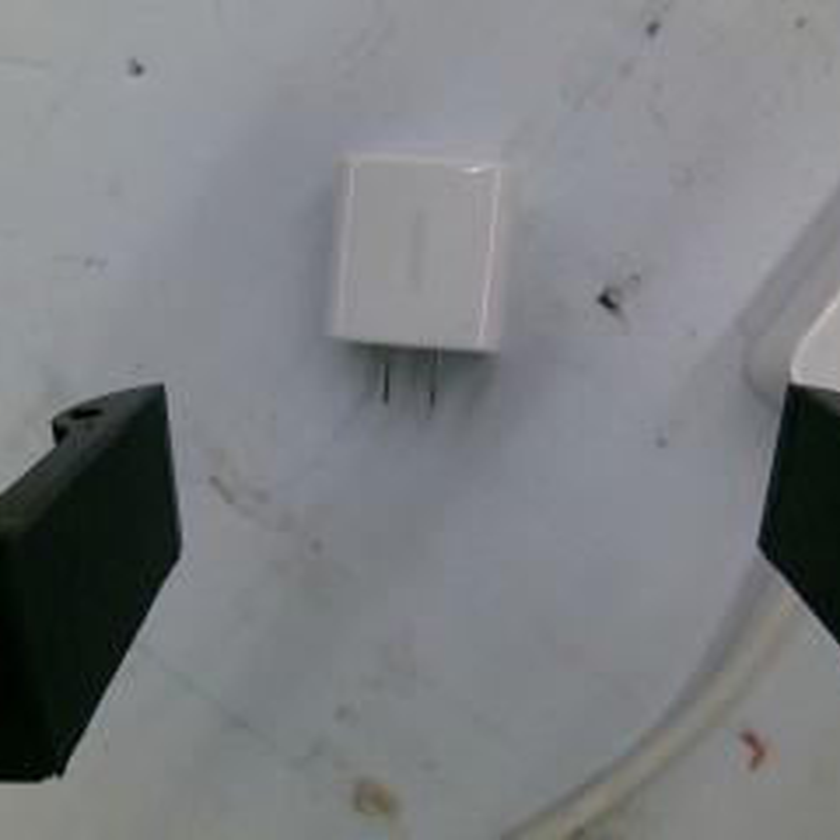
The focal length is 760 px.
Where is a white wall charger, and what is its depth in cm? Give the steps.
Pixel: (421, 257)
Edges: (334, 271), (502, 284)
Size in the image = sqrt((502 - 334)^2 + (284 - 271)^2) = 169 px
Actual size ≈ 4.3 cm
Distance = focal length * actual size / size in the image = 760 * 4.3 / 169 = 19.3 cm
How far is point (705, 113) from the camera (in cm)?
21.1
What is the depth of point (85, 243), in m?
0.229
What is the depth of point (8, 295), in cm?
23.2
